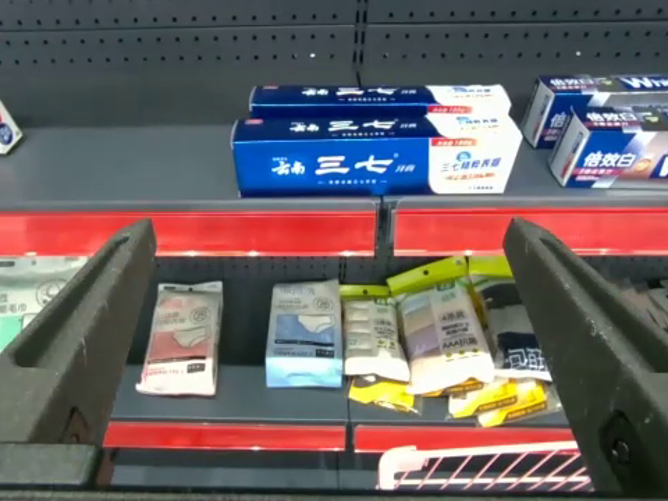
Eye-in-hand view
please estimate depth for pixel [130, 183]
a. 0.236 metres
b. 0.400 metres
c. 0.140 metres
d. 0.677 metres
b. 0.400 metres
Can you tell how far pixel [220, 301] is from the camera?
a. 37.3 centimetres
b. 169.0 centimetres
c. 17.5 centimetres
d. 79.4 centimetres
d. 79.4 centimetres
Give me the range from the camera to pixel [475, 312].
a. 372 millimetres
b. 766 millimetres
b. 766 millimetres
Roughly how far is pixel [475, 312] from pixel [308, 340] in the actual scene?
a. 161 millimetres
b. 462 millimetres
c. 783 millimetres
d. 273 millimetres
d. 273 millimetres
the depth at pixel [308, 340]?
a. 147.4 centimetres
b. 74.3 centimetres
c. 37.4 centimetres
b. 74.3 centimetres
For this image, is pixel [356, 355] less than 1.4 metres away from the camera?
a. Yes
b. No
a. Yes
